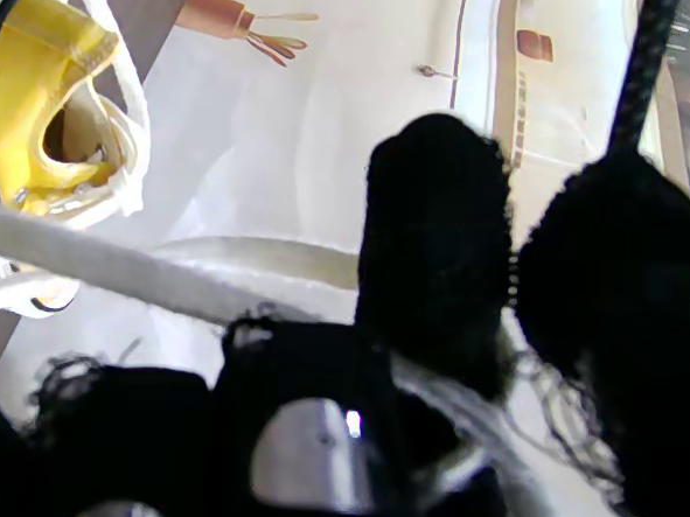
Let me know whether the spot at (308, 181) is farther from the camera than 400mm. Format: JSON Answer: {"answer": true}
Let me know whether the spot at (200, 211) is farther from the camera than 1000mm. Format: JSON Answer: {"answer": false}
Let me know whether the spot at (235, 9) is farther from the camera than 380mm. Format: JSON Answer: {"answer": true}
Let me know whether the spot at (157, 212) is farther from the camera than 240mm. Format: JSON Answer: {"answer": true}
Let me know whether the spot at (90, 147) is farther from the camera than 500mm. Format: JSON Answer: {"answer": false}
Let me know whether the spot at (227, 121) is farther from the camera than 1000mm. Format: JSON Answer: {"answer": false}
